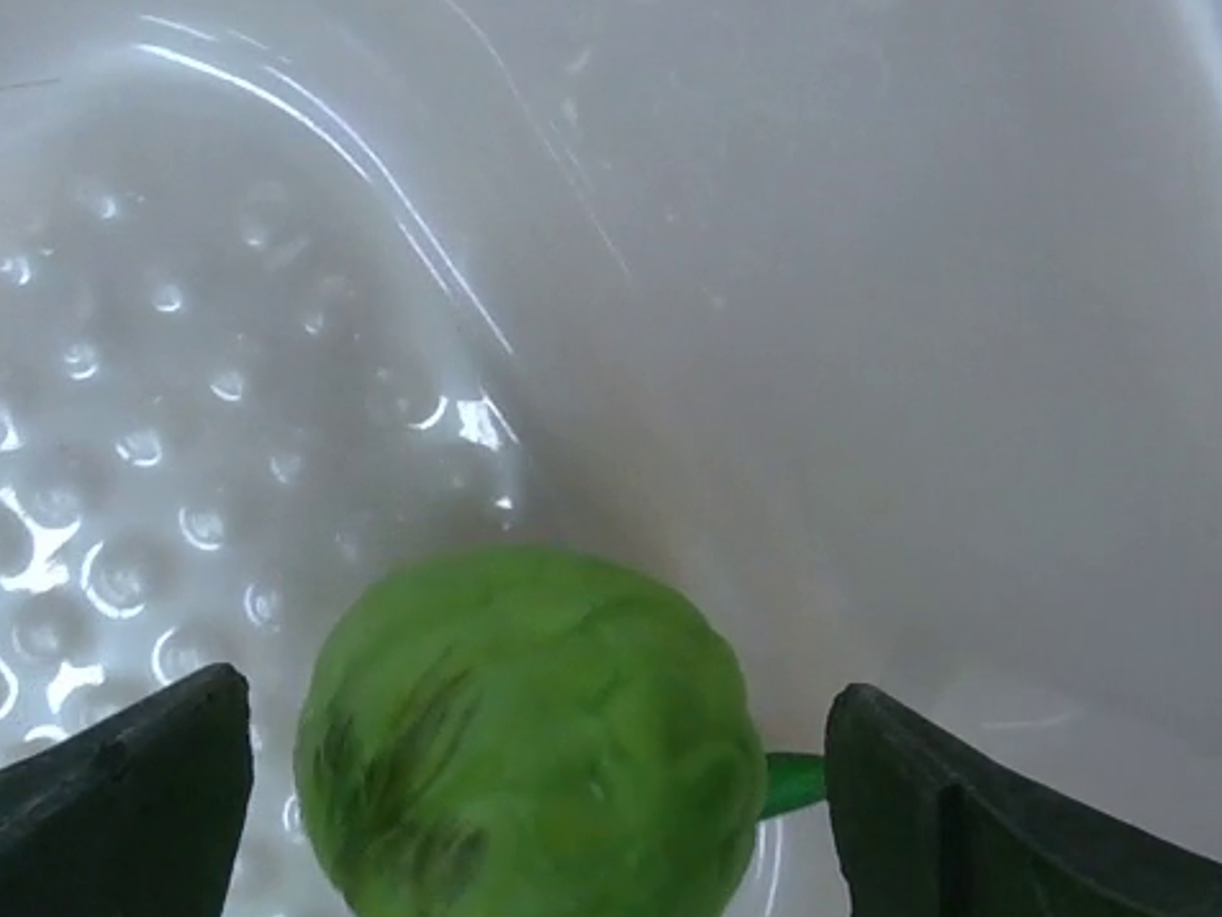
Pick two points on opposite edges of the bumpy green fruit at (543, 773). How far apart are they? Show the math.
Real size ≈ 6.0 cm
Edge pixels: (357, 915), (721, 638)
Size in pixels = √((721 - 357)² + (915 - 638)²) = 457 px
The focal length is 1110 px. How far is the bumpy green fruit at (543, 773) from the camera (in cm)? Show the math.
Distance = focal length × real size / size in pixels = 1110 × 6.0 / 457 = 14.6 cm
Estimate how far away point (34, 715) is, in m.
0.192
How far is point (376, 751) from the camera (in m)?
0.138
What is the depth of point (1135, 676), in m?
0.226
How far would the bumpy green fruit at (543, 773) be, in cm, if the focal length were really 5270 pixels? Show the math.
Distance = focal length × real size / size in pixels = 5270 × 6.0 / 457 = 69.2 cm
